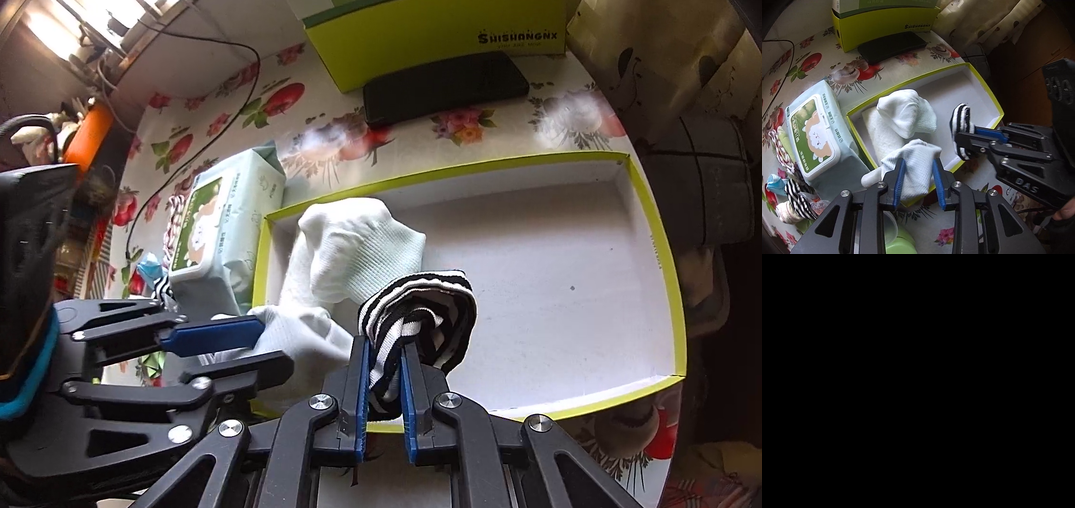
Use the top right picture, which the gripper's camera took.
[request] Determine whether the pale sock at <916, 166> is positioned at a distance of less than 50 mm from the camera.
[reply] No
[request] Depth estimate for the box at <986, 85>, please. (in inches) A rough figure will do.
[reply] I'd say 9 in.
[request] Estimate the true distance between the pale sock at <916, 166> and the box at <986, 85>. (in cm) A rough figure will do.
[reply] I'd say 25 cm.
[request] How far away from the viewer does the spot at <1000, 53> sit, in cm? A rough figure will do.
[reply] Depth: 55 cm.
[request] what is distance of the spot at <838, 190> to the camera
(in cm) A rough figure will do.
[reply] 12 cm, roughly.
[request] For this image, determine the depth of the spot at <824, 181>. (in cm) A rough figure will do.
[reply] 10 cm or so.
